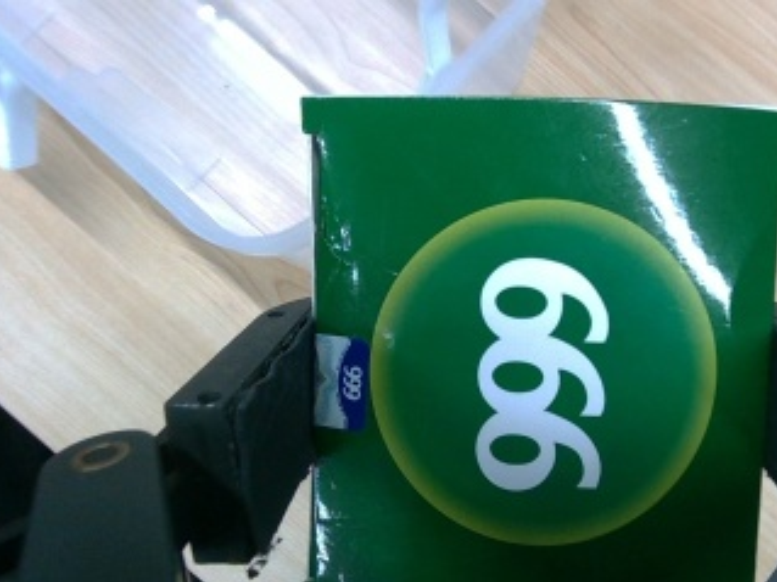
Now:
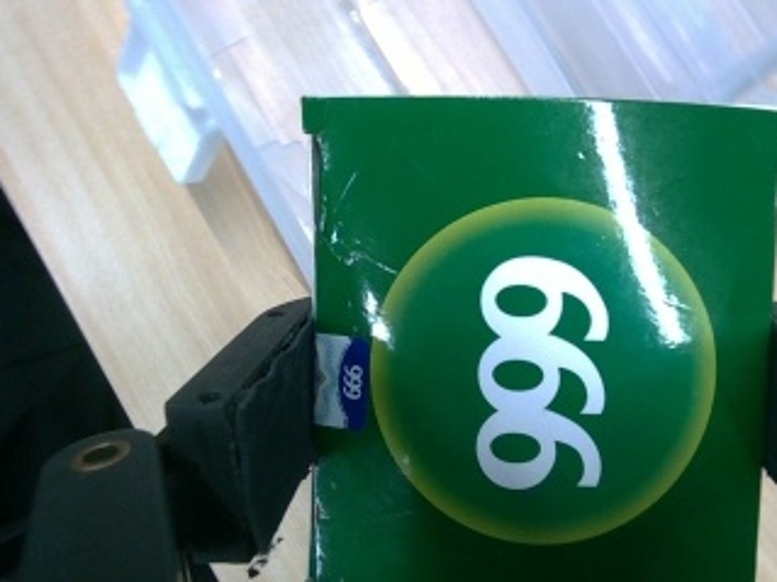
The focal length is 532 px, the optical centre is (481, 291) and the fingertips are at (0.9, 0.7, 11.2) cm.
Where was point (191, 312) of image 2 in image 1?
[89, 323]
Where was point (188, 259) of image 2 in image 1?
[69, 267]
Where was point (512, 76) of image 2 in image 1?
out of view
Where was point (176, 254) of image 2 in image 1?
[53, 266]
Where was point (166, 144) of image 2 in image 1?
out of view
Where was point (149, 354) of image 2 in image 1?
[60, 381]
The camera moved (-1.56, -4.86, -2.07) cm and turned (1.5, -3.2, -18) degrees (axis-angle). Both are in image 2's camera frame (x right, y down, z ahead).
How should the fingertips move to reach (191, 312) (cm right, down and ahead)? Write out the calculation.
Match in image 1: (89, 323)
Lens distortion: small
Corrected for the turn = (89, 323) rotated by (-1.5, 3.2, 18) degrees = (140, 222)
Parallax in y = 222 - 312 = -90 px
Pixels from centre = 222 - 291 = -69 px
Depth = (focal length * move down - pixels from centre * move ahead) / parallax = (532 * (-4.86) - (-69) * (-2.07)) / (-90) = (-2585.52 - 142.83) / (-90) = -2728.35 / (-90) = 30.3 cm
Right of the camera ≈ -16.7 cm
Down from the camera ≈ 1.2 cm
From the fingertips = (right, down, depth) - fingertips = (-16.7, 1.2, 30.3) - (0.9, 0.7, 11.2) = (-17.6, 0.5, 19.1) cm
Between the fingers? no
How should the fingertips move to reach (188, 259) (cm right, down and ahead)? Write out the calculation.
Match in image 1: (69, 267)
Lens distortion: small
Corrected for the turn = (69, 267) rotated by (-1.5, 3.2, 18) degrees = (139, 165)
Parallax in y = 165 - 259 = -94 px
Pixels from centre = 165 - 291 = -126 px
Depth = (focal length * move down - pixels from centre * move ahead) / parallax = (532 * (-4.86) - (-126) * (-2.07)) / (-94) = (-2585.52 - 260.82) / (-94) = -2846.34 / (-94) = 30.3 cm
Right of the camera = (x - centre x) * depth / focal length = (188 - 481) * 30.3 / 532 = -16.7 cm
Down from the camera = (y - centre y) * depth / focal length = (259 - 291) * 30.3 / 532 = -1.8 cm
From the fingertips = (right, down, depth) - fingertips = (-16.7, -1.8, 30.3) - (0.9, 0.7, 11.2) = (-17.6, -2.5, 19.1) cm
Between the fingers? no
